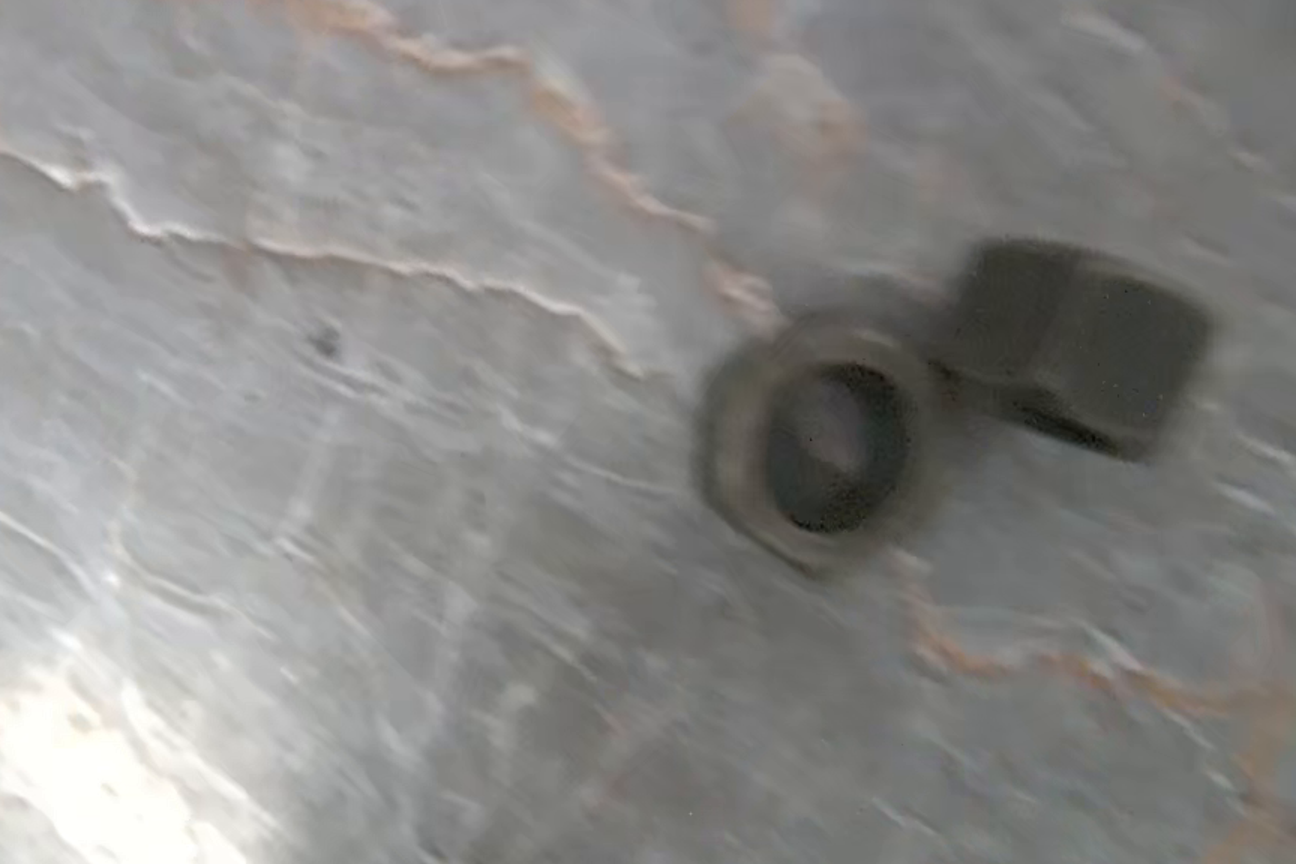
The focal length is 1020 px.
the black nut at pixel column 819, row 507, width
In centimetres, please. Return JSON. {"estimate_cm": 2.1}
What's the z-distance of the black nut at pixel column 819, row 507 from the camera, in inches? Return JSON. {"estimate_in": 3.9}
